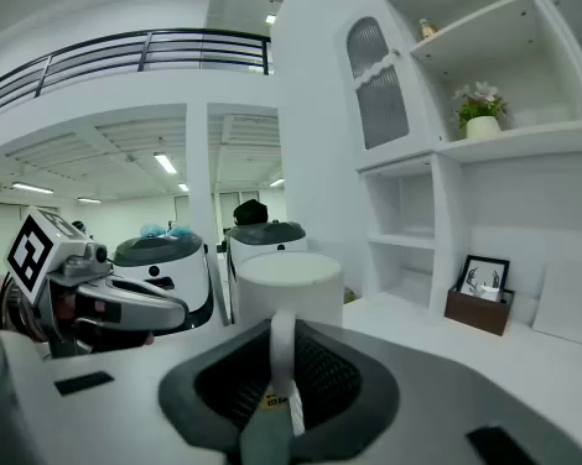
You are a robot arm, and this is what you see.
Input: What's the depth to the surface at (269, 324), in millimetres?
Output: around 103 mm
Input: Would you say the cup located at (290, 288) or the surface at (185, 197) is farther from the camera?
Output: the surface at (185, 197)
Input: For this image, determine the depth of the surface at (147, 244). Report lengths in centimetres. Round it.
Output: around 80 cm
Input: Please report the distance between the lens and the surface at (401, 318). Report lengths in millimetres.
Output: around 525 mm
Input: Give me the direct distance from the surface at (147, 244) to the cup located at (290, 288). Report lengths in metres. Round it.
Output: around 0.99 m
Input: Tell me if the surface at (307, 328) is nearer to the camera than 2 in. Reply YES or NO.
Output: NO
